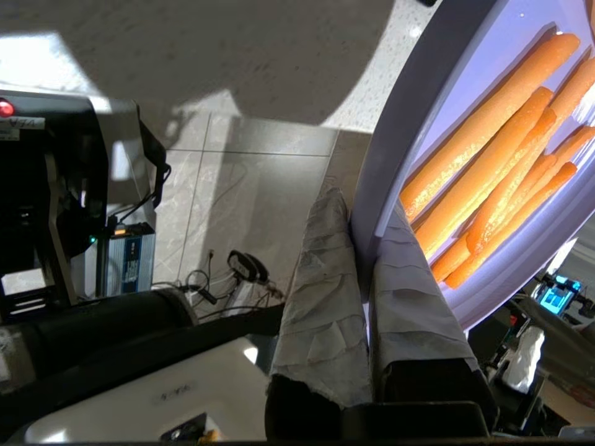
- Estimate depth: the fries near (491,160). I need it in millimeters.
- Somewhere near 155 millimeters.
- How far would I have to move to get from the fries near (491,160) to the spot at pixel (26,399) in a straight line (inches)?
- About 14.3 inches.
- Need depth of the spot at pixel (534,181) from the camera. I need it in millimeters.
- The depth is 187 millimeters.
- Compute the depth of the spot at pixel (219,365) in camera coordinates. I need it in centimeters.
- Approximately 37.6 centimeters.
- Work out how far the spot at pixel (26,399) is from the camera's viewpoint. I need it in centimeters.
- About 31.8 centimeters.
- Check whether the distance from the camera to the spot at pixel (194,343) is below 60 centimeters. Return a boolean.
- true
